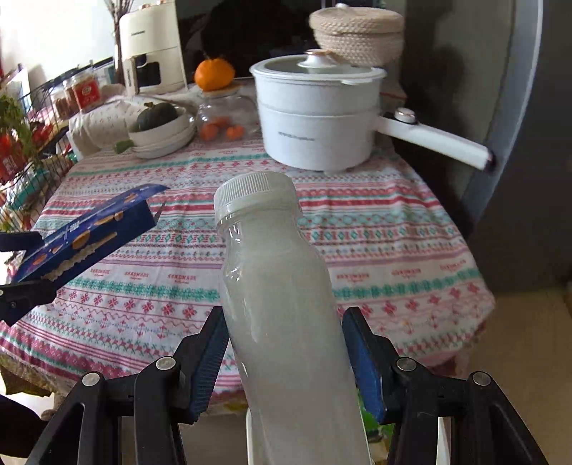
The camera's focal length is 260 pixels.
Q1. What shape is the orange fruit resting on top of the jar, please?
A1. Round, like a ball

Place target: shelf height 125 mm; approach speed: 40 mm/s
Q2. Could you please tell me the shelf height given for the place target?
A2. The shelf height given for the place target is 125 mm.

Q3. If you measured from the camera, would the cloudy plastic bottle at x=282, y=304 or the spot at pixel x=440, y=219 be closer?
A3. The cloudy plastic bottle at x=282, y=304.

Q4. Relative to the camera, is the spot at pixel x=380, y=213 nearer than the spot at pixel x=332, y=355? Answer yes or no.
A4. No.

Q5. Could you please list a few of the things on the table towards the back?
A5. Lidded pot, orange fruit, glass jar, bowls

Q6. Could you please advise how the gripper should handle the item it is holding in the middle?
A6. Please grip it firmly but gently around its sides and keep it upright, so that it neither slips nor gets crushed.

